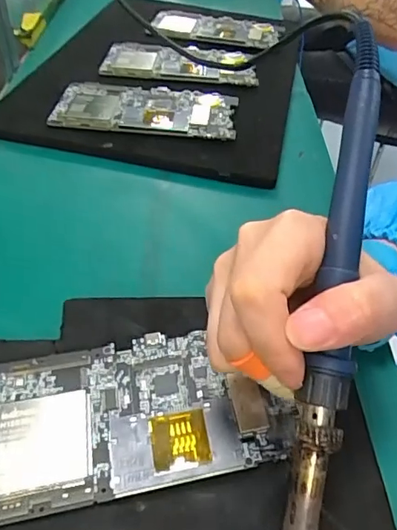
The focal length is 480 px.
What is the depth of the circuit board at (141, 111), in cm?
43.5
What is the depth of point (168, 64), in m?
0.494
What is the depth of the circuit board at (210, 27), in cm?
57.7
